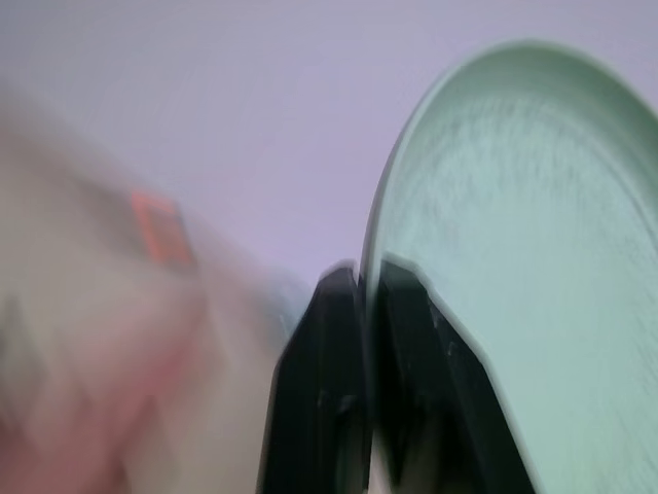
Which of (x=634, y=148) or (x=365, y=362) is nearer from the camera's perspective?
(x=365, y=362)

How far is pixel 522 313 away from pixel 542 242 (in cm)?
2.8

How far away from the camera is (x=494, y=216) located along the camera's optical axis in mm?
133

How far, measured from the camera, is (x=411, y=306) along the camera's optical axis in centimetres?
7.4

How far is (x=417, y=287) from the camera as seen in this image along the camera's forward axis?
3.08 inches

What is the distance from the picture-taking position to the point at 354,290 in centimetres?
7.7

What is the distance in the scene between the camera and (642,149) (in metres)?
0.171

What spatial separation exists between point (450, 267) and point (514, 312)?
3.0cm

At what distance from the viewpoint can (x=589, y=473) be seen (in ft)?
0.426

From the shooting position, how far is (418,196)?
12.0 cm

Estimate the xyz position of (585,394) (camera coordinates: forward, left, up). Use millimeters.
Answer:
(138, -90, -51)

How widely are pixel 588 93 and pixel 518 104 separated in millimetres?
38

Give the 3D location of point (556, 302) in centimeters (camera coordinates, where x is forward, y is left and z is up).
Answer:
(14.1, -8.2, -2.0)

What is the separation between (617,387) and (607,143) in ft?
0.318

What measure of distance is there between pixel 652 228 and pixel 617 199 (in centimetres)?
2.4

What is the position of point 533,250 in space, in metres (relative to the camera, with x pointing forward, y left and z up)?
(0.140, -0.073, -0.002)

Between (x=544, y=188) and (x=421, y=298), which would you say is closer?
(x=421, y=298)

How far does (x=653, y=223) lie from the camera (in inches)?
6.86

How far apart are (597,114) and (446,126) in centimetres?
8.2

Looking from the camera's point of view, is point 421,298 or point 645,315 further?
point 645,315

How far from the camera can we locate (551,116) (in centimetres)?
15.2
